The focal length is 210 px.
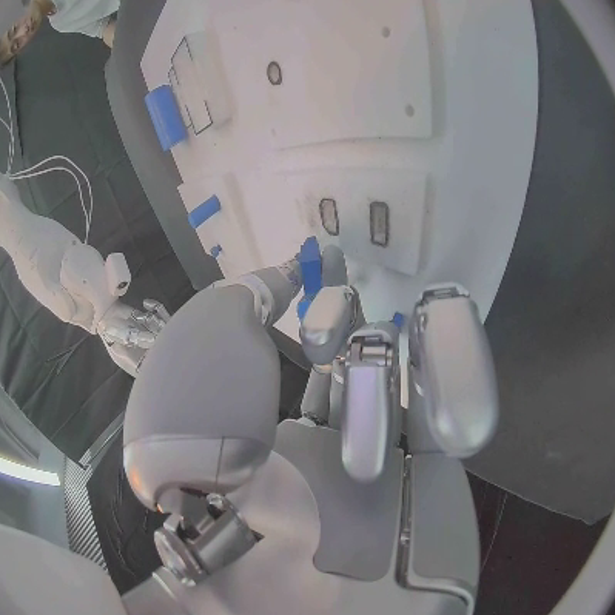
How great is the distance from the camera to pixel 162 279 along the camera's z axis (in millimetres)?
1050

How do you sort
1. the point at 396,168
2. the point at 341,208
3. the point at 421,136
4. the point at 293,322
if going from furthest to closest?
the point at 293,322, the point at 341,208, the point at 396,168, the point at 421,136

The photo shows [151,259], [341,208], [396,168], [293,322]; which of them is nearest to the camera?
[396,168]

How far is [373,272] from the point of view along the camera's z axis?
0.156 metres

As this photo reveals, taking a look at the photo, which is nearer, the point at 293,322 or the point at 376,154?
the point at 376,154

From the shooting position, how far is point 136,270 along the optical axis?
0.875 metres

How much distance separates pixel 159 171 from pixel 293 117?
387 millimetres

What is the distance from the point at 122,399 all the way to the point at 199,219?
1294mm

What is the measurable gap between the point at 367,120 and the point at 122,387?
142.8 cm

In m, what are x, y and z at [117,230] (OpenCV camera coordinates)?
(-0.904, -0.296, 0.724)

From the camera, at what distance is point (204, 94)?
0.125 metres

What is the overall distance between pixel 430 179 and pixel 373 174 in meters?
0.032

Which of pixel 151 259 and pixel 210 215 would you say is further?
pixel 151 259

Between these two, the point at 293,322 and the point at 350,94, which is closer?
the point at 350,94

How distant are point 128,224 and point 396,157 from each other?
117.5cm

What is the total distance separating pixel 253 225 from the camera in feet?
0.726

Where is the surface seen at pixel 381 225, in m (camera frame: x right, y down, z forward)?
(0.046, -0.040, 0.121)

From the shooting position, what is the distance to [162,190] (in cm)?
37.5

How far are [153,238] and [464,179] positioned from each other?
1.271 metres

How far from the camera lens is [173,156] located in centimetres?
25.6

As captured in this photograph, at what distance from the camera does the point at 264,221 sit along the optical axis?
205 millimetres

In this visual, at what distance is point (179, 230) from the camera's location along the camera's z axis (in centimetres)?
44.1

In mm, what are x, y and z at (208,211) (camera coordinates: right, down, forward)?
(-109, -85, 207)
